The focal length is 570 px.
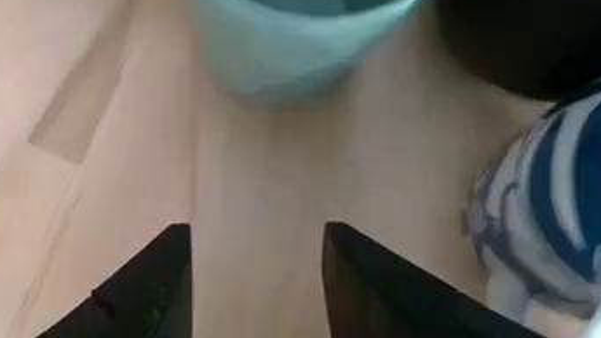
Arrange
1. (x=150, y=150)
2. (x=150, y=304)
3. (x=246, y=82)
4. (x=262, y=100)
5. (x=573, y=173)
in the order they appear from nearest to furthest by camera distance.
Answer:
(x=150, y=304), (x=573, y=173), (x=246, y=82), (x=262, y=100), (x=150, y=150)

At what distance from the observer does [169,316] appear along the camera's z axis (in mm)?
70

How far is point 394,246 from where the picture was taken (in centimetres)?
24.5

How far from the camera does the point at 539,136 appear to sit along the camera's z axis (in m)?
0.194

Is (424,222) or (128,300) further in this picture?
(424,222)

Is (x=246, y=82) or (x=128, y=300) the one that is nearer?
(x=128, y=300)

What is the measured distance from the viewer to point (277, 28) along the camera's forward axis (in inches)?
6.17

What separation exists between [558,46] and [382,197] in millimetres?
86

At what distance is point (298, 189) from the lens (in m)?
0.243

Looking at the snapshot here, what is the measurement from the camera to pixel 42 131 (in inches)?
10.77

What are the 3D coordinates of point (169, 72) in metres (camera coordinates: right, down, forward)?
(-0.069, -0.051, 0.292)

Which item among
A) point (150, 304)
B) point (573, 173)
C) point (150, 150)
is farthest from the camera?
point (150, 150)

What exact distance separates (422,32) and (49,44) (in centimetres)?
18.8

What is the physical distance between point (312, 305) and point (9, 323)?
14.4 cm

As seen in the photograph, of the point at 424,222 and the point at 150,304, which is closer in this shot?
the point at 150,304

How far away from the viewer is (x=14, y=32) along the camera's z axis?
28.1 centimetres

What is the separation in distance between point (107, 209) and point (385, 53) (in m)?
0.152

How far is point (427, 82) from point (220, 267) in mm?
122

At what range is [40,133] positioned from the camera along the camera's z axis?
273mm

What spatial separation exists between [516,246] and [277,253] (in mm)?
88

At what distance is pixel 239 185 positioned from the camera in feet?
0.785

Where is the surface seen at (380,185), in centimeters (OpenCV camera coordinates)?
(3.3, 0.7, 24.9)

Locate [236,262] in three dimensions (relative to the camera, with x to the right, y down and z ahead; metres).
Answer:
(-0.027, 0.038, 0.233)
